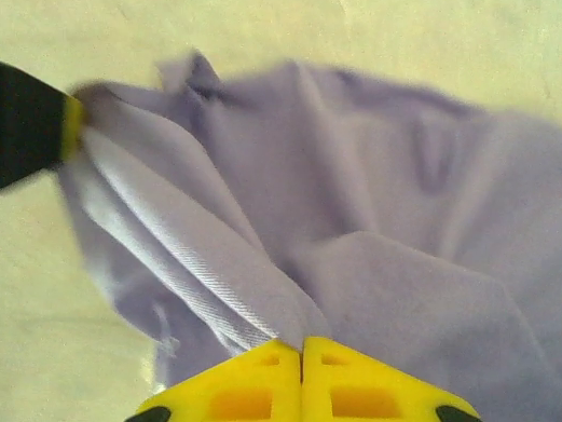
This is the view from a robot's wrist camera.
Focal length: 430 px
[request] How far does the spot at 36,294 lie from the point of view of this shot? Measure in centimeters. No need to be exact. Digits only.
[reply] 33
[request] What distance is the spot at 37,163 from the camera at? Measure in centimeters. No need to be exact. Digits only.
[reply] 21
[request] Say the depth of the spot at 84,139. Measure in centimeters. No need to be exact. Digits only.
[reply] 22
